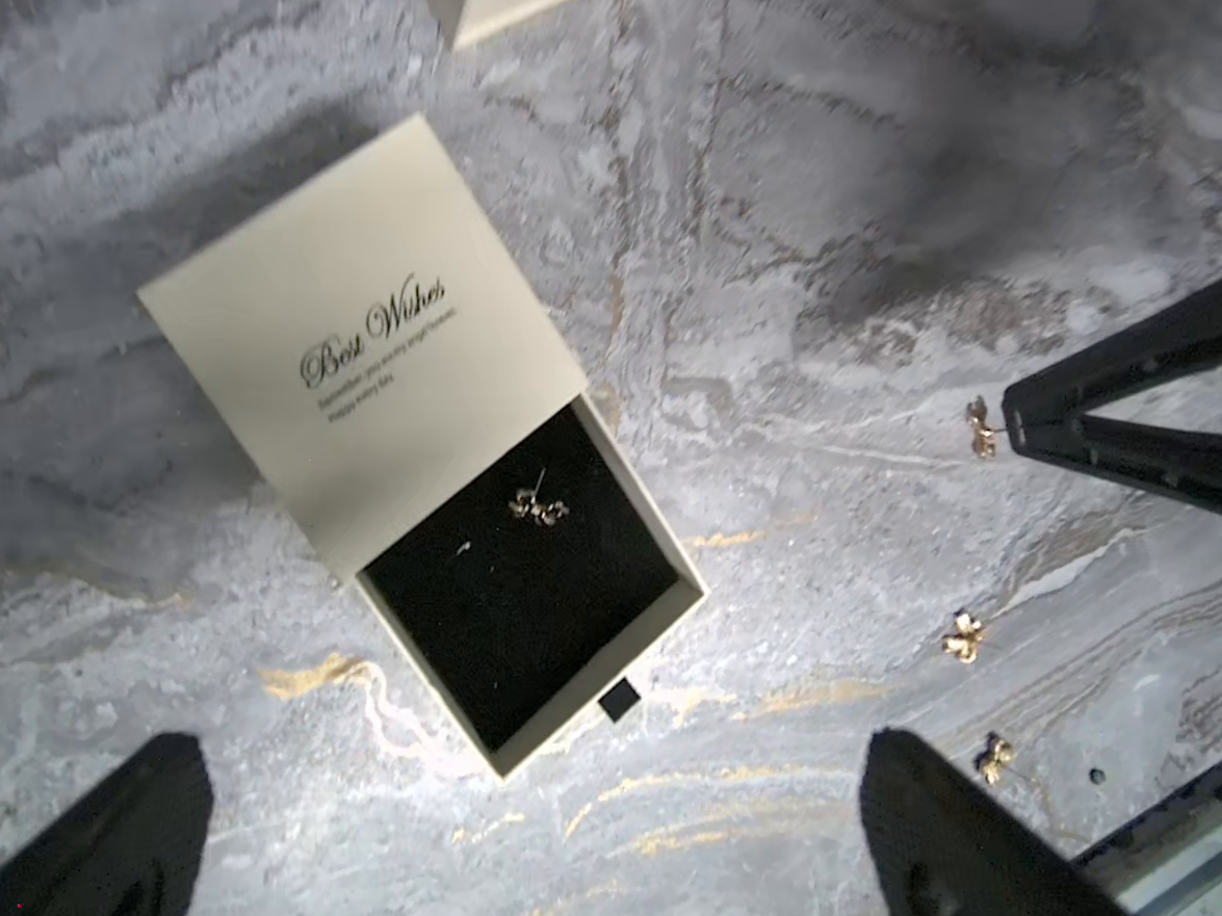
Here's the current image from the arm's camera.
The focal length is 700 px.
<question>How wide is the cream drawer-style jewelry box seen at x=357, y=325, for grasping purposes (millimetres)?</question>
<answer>77 mm.</answer>
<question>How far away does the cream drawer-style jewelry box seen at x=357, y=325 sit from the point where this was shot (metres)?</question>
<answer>0.169 m.</answer>
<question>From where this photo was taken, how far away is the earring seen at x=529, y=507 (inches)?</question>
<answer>7.4 in.</answer>
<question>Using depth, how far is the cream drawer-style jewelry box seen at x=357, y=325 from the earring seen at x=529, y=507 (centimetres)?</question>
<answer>6.4 cm.</answer>
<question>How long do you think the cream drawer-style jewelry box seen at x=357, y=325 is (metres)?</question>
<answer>0.146 m.</answer>
